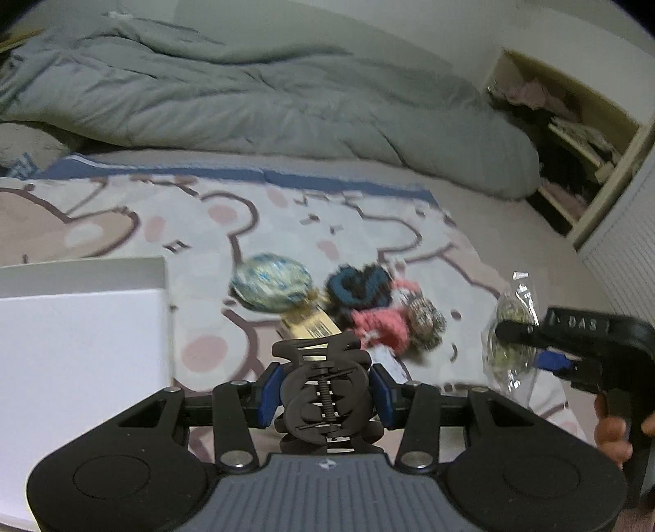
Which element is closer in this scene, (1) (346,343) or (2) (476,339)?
(1) (346,343)

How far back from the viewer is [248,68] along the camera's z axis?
67.7cm

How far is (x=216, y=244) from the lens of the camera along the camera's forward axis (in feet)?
1.262

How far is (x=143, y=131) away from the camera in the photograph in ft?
1.568

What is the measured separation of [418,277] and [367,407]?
0.369 metres

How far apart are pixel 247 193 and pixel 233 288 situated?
19.5cm

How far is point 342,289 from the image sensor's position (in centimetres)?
36.3

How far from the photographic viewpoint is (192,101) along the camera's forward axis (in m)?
0.513

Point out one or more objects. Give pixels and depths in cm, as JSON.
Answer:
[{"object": "grey duvet", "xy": [246, 102], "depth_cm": 56.7}, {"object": "yellow card", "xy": [307, 325], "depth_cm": 32.2}, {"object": "dark blue scrunchie", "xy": [358, 285], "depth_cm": 36.0}, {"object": "white box", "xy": [82, 348], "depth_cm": 23.7}, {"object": "blue-white scrunchie", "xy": [270, 287], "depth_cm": 33.7}, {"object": "checked scrunchie", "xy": [424, 317], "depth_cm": 32.0}]

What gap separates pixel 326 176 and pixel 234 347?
44.5cm

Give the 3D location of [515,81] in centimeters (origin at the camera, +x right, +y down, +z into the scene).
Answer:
(94.5, -109.7, 102.0)

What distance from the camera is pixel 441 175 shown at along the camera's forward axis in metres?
0.817

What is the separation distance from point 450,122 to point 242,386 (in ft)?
3.597

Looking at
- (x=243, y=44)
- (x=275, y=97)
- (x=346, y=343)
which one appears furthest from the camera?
(x=243, y=44)

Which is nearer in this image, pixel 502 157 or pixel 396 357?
pixel 396 357

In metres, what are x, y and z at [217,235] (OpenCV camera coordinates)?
(-0.151, -0.088, 0.396)

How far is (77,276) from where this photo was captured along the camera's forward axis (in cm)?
25.7

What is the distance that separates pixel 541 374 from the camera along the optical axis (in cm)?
40.0
